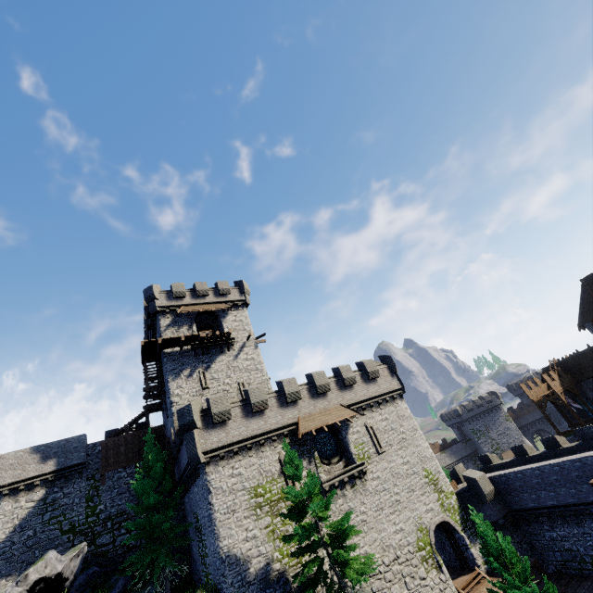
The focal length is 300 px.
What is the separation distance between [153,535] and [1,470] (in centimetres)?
1479

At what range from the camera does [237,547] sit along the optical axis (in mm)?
17984

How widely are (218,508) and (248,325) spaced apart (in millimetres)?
18690

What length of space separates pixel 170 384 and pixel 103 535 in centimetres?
1342

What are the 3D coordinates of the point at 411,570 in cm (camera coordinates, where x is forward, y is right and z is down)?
(2034, 791, 1879)

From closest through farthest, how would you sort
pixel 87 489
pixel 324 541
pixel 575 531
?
1. pixel 324 541
2. pixel 575 531
3. pixel 87 489

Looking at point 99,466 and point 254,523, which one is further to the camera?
point 99,466

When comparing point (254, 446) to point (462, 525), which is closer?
point (254, 446)

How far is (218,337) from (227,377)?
4.24 meters

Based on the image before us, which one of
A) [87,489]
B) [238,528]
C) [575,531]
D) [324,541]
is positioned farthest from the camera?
[87,489]

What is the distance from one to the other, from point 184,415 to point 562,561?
98.9 feet

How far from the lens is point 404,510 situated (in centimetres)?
2286

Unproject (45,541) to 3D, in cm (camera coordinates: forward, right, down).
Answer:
(2409, -2037, 1991)

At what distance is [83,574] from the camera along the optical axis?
2269cm

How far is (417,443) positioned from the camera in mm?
26906

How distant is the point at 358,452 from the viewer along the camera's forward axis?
2436 cm

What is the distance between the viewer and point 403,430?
1071 inches

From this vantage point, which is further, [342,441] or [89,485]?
[89,485]

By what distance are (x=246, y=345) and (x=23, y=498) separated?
22445 mm

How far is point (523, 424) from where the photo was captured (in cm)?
6869

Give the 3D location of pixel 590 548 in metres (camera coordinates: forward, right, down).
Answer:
(20.80, 20.63, 17.64)

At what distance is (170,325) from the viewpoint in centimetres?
3100

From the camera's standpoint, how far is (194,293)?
33938mm
